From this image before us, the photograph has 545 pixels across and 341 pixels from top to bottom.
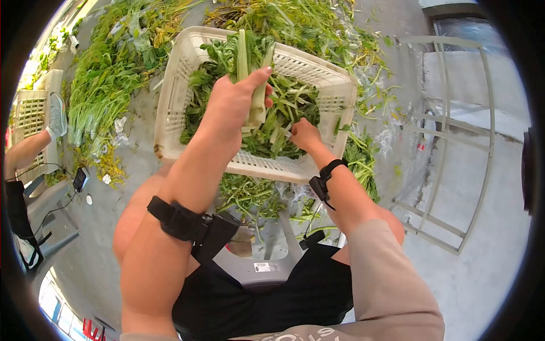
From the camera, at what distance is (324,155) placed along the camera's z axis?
455 millimetres

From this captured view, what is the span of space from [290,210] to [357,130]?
56.1cm

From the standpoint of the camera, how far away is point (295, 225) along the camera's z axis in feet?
3.012

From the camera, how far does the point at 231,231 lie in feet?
0.628

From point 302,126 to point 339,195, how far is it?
25.3 centimetres

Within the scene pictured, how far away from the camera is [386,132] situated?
897 millimetres

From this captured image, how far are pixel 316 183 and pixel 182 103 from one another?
0.490 meters

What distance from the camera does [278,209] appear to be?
85.6 centimetres

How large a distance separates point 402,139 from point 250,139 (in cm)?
110.0

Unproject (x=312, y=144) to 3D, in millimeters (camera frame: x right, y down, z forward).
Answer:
(118, -75, 482)

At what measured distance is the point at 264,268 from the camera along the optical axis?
0.440 m

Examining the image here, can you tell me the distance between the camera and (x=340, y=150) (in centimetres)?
49.1

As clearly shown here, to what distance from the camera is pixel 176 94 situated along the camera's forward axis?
1.363 ft

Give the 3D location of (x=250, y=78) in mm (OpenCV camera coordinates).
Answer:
(-25, -116, 195)

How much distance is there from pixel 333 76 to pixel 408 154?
1.055 m

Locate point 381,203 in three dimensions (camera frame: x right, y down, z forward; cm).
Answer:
(80.3, 23.0, 106.9)

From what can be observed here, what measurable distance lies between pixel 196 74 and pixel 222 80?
0.371 metres

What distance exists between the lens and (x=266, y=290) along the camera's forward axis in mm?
410
